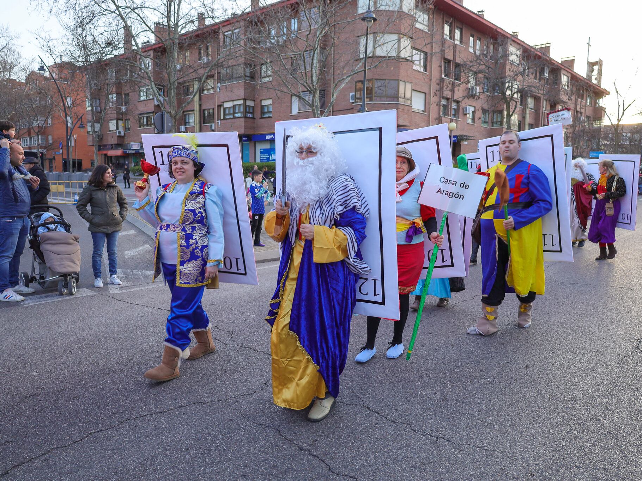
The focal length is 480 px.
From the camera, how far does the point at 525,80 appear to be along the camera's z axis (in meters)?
35.0

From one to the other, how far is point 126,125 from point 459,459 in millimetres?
53041

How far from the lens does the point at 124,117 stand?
49.5m

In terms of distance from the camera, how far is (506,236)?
14.5 ft

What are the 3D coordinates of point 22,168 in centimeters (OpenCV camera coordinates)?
(-369, -88, 607)

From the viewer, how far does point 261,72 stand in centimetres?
3370

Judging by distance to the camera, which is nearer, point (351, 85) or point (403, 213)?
point (403, 213)

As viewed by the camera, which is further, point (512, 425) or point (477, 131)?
point (477, 131)

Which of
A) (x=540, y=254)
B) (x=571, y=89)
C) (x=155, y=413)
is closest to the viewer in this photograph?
(x=155, y=413)

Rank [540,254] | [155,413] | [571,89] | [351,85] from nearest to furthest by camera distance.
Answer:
[155,413], [540,254], [351,85], [571,89]

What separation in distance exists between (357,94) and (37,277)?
26325mm

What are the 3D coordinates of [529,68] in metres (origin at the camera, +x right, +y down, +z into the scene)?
(14.27, -11.74, 32.75)

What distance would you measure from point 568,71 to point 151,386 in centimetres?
5531

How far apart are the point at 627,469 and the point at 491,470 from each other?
70 cm

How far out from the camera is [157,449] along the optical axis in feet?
8.73

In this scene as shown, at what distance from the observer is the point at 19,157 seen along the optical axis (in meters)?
5.87

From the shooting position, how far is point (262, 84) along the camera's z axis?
34267 millimetres

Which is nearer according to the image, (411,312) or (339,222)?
(339,222)

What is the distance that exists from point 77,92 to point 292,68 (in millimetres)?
19760

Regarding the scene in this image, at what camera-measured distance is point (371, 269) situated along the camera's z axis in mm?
3104

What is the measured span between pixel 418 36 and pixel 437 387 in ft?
103

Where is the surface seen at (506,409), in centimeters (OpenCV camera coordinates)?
(119, 109, 308)

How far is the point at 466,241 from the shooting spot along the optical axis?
4778 millimetres
